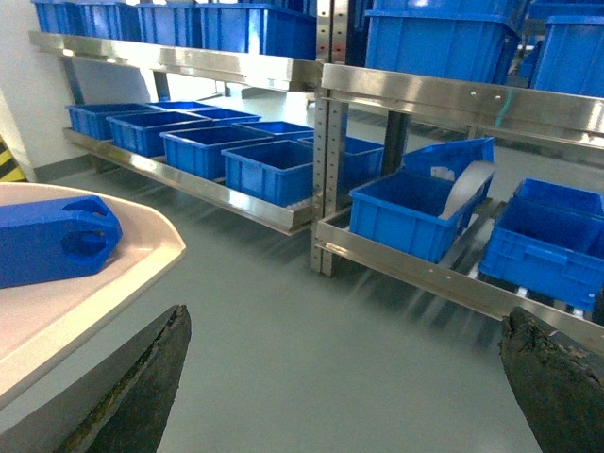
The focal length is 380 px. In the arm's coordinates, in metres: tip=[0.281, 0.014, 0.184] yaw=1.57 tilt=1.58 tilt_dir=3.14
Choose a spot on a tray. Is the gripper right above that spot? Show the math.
Tray: pixel (84, 310)
Where the gripper would land: below the picture
Gap right in the picture ≈ -0.148 m
Gap up in the picture ≈ 0.101 m
Picture right, in the arm's axes = (cos(yaw), sin(yaw)) = (cos(1.57), sin(1.57)) = (0.001, 1.000)
Picture up, in the arm's axes = (-sin(yaw), cos(yaw)) = (-1.000, 0.001)
Move = gap right × picture right + gap up × picture up = -0.148 × (0.001, 1.000) + 0.101 × (-1.000, 0.001) = (-0.101, -0.148) m
Target = tip + move = (0.281, 0.014) + (-0.101, -0.148) = (0.180, -0.134) m
Distance to move = √((-0.101)² + (-0.148)²) = 0.179 m
Lined up (within 0.02 m)? 0.179 ≥ 0.02, so no
